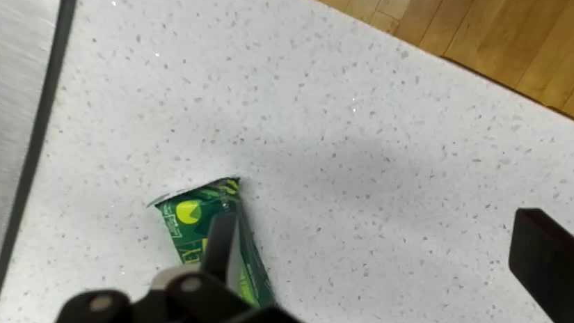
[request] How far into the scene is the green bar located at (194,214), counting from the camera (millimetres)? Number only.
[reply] 283
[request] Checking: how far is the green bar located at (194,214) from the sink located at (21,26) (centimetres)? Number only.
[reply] 13.7
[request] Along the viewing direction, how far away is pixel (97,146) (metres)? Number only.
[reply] 0.295
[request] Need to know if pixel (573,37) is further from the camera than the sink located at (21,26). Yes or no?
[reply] yes
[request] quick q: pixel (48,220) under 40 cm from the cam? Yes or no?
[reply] yes
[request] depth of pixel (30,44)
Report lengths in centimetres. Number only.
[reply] 27.7
